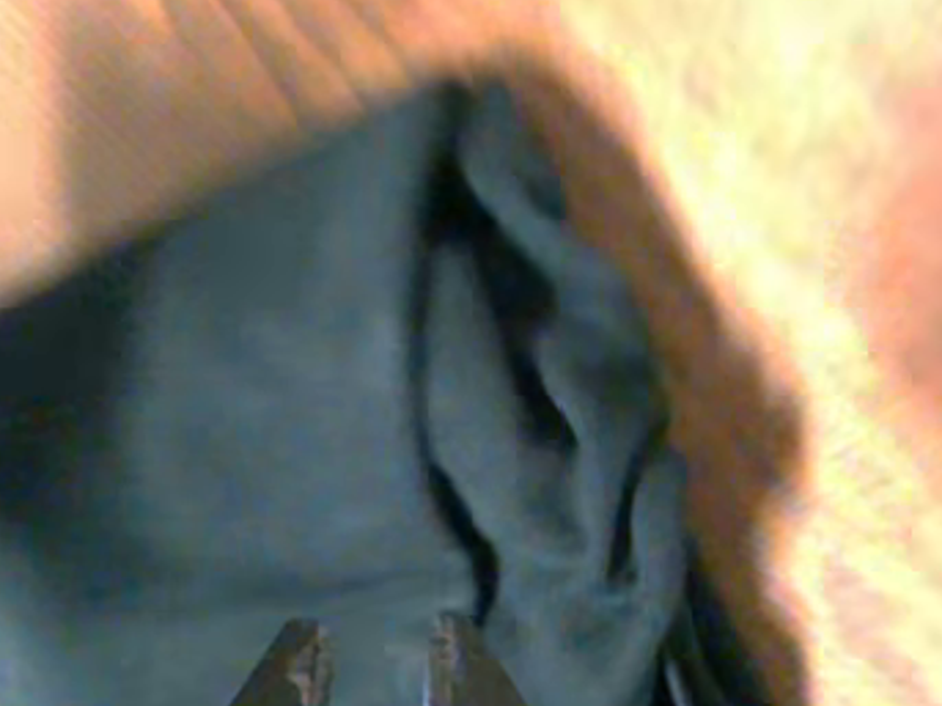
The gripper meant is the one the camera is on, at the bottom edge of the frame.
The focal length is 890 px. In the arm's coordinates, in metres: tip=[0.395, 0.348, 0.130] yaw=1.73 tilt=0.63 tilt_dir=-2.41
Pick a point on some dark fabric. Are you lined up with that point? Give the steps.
Dark fabric: pixel (314, 416)
Spot straight below the gripper: (571, 549)
Offset right in the picture ≈ -0.068 m
Offset up in the picture ≈ 0.031 m
Picture right, in the arm's axes = (cos(yaw), sin(yaw)) = (cos(1.73), sin(1.73)) = (-0.159, 0.987)
Picture up, in the arm's axes = (-sin(yaw), cos(yaw)) = (-0.987, -0.159)
Move = offset right × picture right + offset up × picture up = -0.068 × (-0.159, 0.987) + 0.031 × (-0.987, -0.159) = (-0.020, -0.072) m
New position = tip + move = (0.395, 0.348) + (-0.020, -0.072) = (0.375, 0.276) m
Length of the move = √((-0.020)² + (-0.072)²) = 0.075 m
Lined up (within 0.02 m)? 0.075 ≥ 0.02, so no
